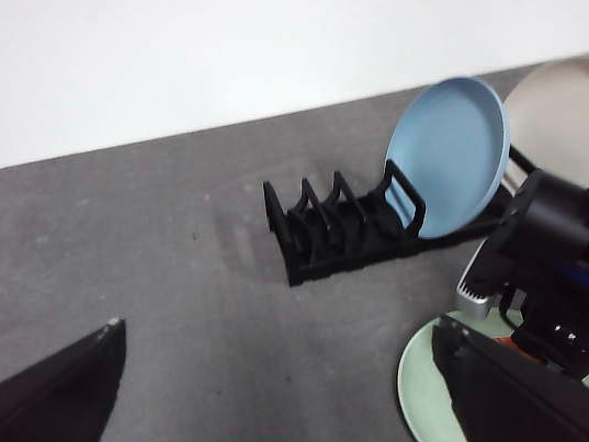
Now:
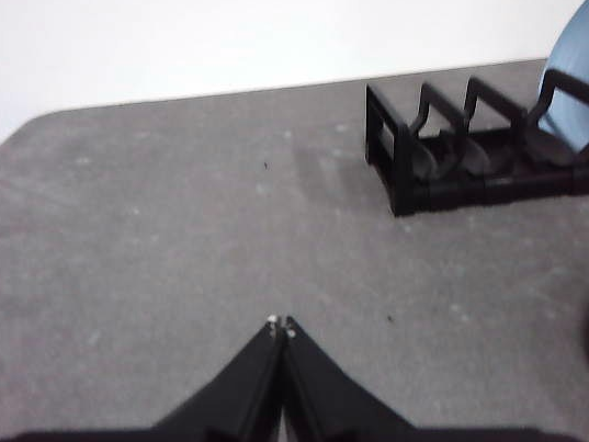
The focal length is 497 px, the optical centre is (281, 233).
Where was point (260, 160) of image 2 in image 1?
[189, 230]
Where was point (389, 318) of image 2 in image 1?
[288, 378]
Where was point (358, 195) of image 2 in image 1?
[264, 266]
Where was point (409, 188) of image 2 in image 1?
[296, 265]
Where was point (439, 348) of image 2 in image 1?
[315, 397]
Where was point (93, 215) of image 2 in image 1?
[70, 303]
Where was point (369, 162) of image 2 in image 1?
[271, 232]
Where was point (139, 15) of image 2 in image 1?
[61, 86]
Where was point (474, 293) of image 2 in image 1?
[337, 351]
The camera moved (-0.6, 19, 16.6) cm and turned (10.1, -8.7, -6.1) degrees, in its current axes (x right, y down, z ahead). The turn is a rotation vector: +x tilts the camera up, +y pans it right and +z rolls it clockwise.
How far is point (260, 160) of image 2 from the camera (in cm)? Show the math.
In image 1: (189, 230)
Lens distortion: small
Corrected for the turn = (189, 230) rotated by (-10.1, 8.7, 6.1) degrees = (261, 312)
Shift in y = 312 - 160 = 152 px
Pixels from centre = 312 - 233 = 79 px
Depth = (focal length * move down - pixels from centre * move ahead) / shift = (497 * 19 - 79 * 16.6) / 152 = (9443 - 1311.4) / 152 = 8131.6 / 152 = 53.5 cm
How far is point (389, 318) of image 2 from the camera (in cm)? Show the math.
In image 1: (288, 378)
Lens distortion: small
Corrected for the turn = (288, 378) rotated by (-10.1, 8.7, 6.1) degrees = (346, 486)
Shift in y = 486 - 318 = 168 px
Pixels from centre = 486 - 233 = 253 px
Depth = (focal length * move down - pixels from centre * move ahead) / shift = (497 * 19 - 253 * 16.6) / 168 = (9443 - 4199.8) / 168 = 5243.2 / 168 = 31.2 cm
